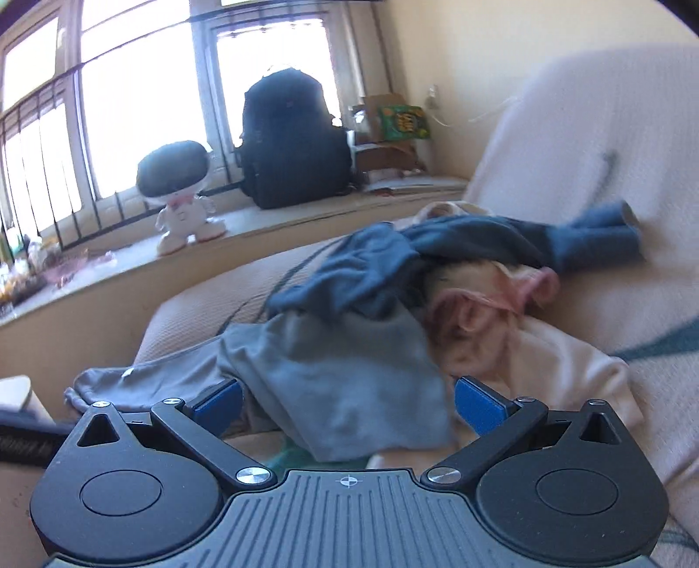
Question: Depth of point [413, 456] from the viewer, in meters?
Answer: 0.241 meters

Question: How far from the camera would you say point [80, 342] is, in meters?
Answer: 0.783 meters

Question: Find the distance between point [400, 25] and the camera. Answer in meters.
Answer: 0.946 meters

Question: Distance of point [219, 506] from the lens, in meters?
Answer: 0.046 meters

